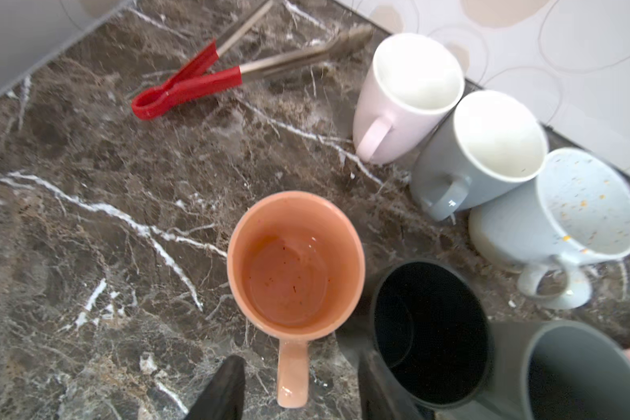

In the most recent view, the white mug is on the right.
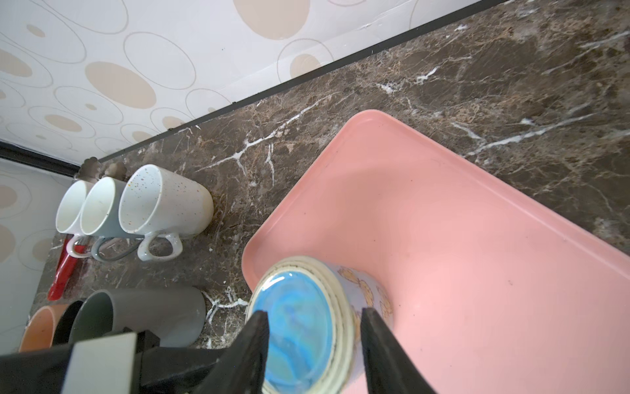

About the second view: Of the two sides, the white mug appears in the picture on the left.
